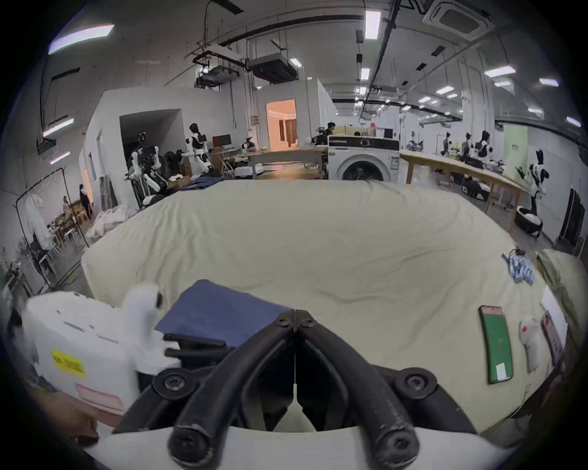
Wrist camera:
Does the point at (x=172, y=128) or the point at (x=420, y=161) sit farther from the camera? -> The point at (x=172, y=128)
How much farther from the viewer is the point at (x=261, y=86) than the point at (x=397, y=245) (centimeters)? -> Approx. 450.5 cm
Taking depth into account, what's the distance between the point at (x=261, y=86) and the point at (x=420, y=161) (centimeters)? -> Approx. 668.2 cm
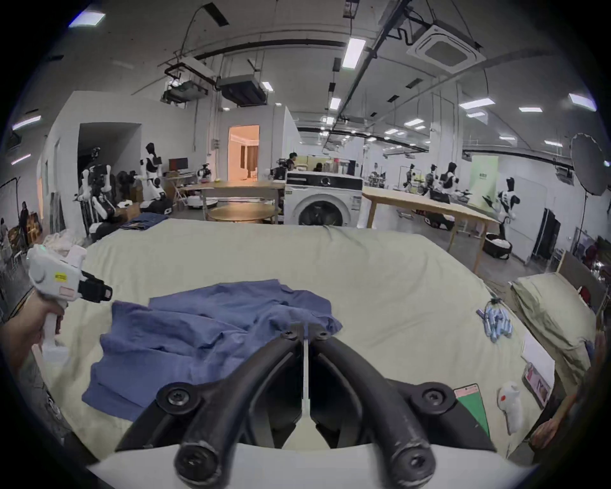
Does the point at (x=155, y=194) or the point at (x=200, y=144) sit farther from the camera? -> The point at (x=200, y=144)
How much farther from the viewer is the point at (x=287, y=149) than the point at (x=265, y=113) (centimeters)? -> Approx. 118.5 cm
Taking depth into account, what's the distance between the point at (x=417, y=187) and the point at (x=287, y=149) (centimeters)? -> Approx. 499.1 cm
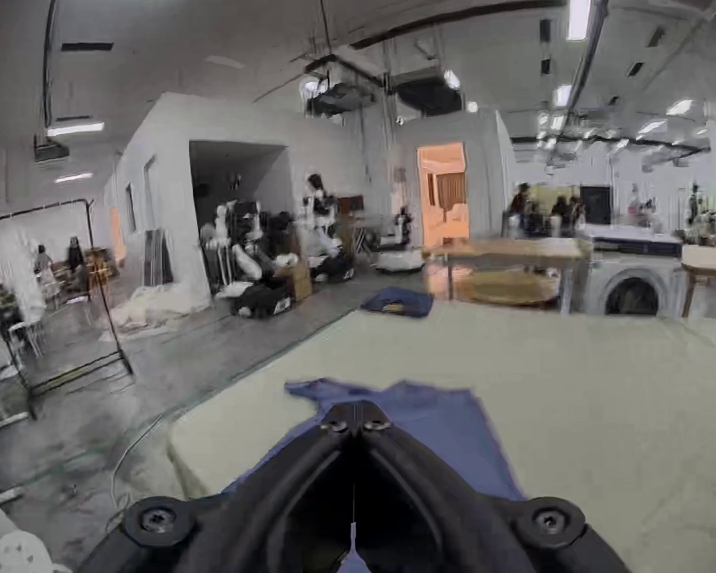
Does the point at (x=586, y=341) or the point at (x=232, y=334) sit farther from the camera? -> The point at (x=232, y=334)
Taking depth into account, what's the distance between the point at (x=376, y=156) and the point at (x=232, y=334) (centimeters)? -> Approx. 511.2 cm
